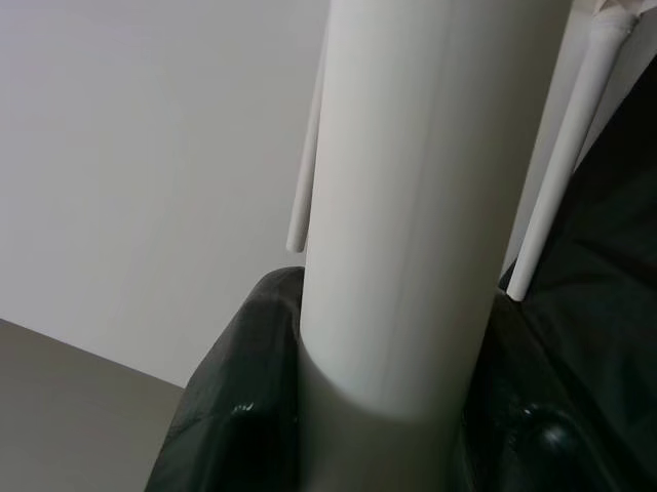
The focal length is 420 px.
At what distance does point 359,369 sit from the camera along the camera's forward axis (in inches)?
2.39

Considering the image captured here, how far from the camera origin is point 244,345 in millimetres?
62

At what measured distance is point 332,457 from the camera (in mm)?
66

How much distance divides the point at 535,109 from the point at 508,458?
0.048m

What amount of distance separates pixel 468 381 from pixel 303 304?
29mm

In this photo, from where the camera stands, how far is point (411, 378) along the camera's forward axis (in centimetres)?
6.0

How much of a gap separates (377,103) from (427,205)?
1.5cm

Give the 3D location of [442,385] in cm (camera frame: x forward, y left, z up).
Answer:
(6.2, -1.7, -2.1)

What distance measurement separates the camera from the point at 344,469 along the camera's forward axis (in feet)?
0.216

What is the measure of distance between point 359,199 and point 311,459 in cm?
4.3

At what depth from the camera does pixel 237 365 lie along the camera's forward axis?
5.9 cm

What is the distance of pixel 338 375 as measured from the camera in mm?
62

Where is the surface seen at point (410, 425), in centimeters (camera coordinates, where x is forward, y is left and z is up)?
(6.3, -1.2, -2.7)

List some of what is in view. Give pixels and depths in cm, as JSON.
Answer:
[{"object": "white tube", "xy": [420, 195], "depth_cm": 5.5}]

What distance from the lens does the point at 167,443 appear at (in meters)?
0.057
